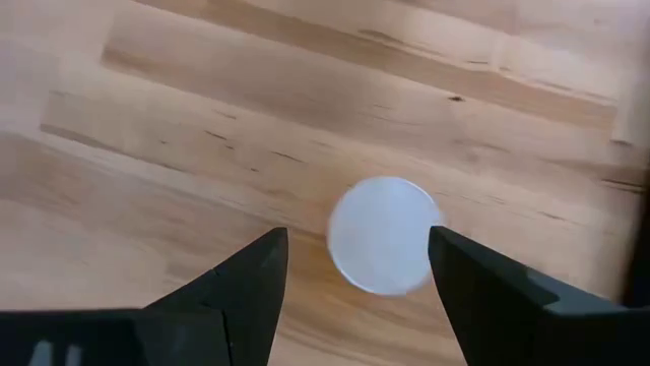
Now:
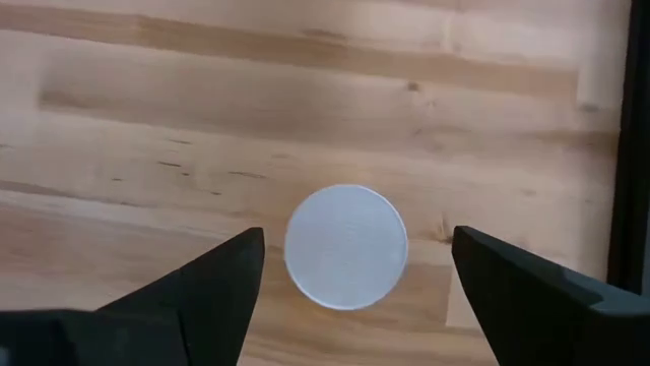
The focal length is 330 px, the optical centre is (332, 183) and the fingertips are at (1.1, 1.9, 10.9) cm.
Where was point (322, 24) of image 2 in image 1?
[379, 27]
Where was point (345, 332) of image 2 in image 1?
[360, 322]
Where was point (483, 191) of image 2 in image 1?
[509, 208]
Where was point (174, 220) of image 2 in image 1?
[211, 189]
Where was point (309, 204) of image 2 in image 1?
[355, 194]
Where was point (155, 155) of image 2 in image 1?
[203, 124]
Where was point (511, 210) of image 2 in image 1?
[533, 231]
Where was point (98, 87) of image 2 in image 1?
[159, 53]
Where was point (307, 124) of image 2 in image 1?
[351, 118]
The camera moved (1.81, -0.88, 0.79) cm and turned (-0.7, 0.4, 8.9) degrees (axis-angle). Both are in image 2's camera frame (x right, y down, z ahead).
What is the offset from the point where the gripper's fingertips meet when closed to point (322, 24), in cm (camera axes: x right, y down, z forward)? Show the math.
Match in image 1: (379, 27)
Lens distortion: small
Without the rotation = (379, 27) rotated by (0.7, -0.4, -8.9) degrees = (352, 17)
Parallax in x = 352 - 322 = 30 px
Pixels from centre = 352 - 332 = 20 px
Depth = (focal length * move right - pixels from centre * move ahead) / parallax = (330 * 1.81 - 20 * 0.79) / 30 = (597.3 - 15.8) / 30 = 581.5 / 30 = 19.4 cm
Right of the camera = (x - centre x) * depth / focal length = (322 - 332) * 19.4 / 330 = -0.6 cm
Down from the camera = (y - centre y) * depth / focal length = (24 - 183) * 19.4 / 330 = -9.3 cm
From the fingertips = (right, down, depth) - fingertips = (-0.6, -9.3, 19.4) - (1.1, 1.9, 10.9) = (-1.7, -11.2, 8.5) cm
Between the fingers? no
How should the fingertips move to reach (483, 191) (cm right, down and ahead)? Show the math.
Match in image 1: (509, 208)
Lens distortion: small
Without the rotation = (509, 208) rotated by (0.7, -0.4, -8.9) degrees = (507, 176)
Parallax in x = 507 - 483 = 24 px
Pixels from centre = 507 - 332 = 175 px
Depth = (focal length * move right - pixels from centre * move ahead) / parallax = (330 * 1.81 - 175 * 0.79) / 24 = (597.3 - 138.25) / 24 = 459.05 / 24 = 19.1 cm
Right of the camera = (x - centre x) * depth / focal length = (483 - 332) * 19.1 / 330 = 8.7 cm
Down from the camera = (y - centre y) * depth / focal length = (191 - 183) * 19.1 / 330 = 0.5 cm
From the fingertips = (right, down, depth) - fingertips = (8.7, 0.5, 19.1) - (1.1, 1.9, 10.9) = (7.6, -1.4, 8.2) cm
Between the fingers? no
